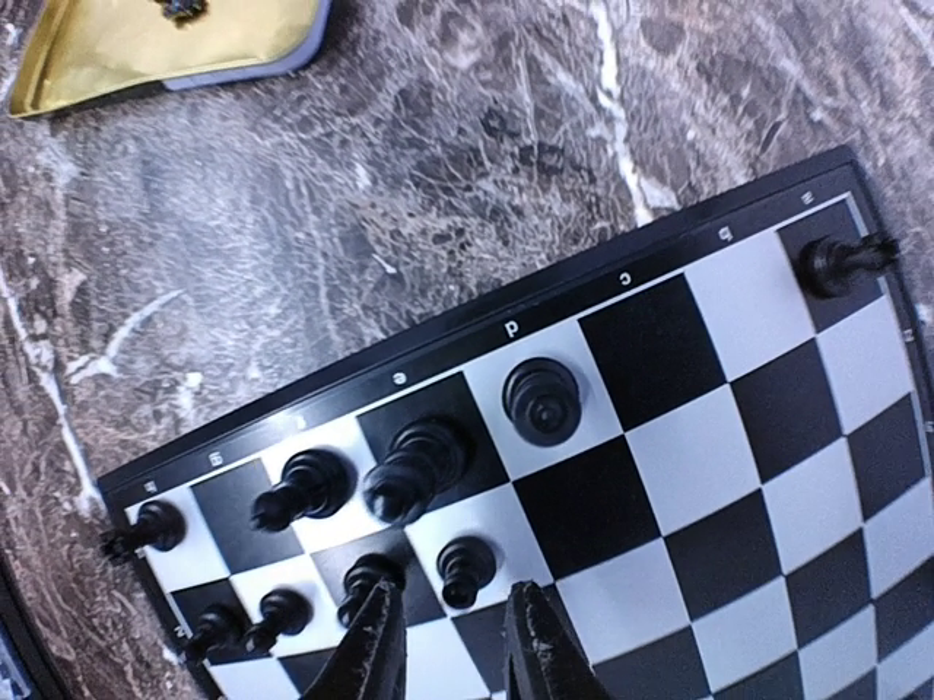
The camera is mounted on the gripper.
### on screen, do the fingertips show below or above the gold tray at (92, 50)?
Below.

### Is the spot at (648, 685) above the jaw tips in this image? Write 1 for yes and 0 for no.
0.

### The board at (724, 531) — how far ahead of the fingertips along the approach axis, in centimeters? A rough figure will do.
About 2 cm.

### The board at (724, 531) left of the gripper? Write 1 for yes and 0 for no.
0

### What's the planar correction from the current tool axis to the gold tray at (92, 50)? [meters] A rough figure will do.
0.17 m left, 0.14 m up.

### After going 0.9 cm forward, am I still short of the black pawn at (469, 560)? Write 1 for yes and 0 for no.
1

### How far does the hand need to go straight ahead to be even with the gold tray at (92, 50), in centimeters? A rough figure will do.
About 15 cm.

